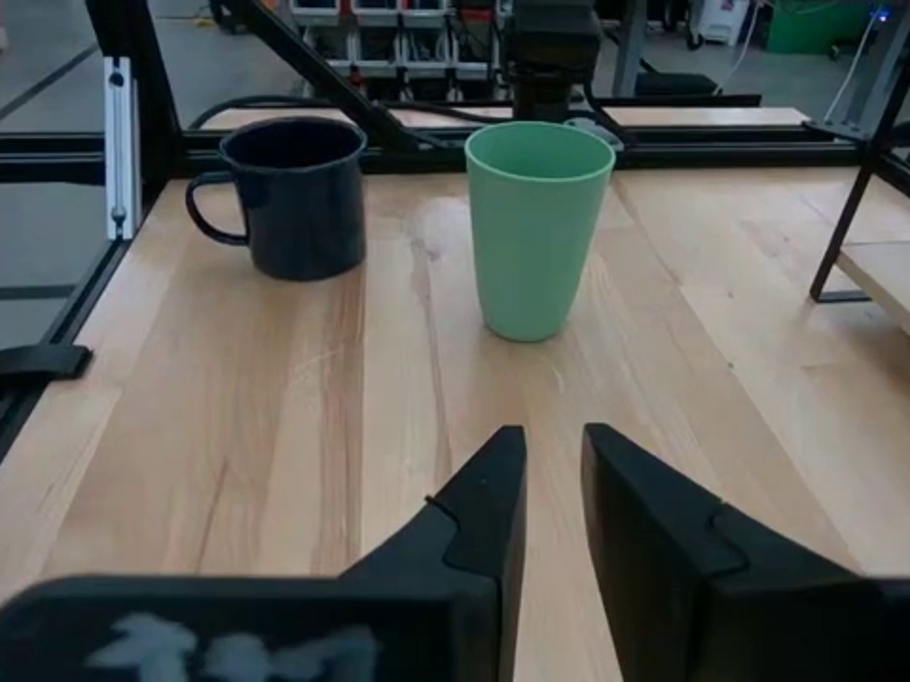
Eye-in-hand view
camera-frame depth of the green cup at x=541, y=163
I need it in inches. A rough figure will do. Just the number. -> 15
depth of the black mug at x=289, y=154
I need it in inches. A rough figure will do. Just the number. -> 18
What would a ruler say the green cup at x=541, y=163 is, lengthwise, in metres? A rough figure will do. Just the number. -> 0.14
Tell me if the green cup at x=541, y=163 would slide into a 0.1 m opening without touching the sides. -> Yes
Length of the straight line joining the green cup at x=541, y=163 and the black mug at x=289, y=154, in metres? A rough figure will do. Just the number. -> 0.20
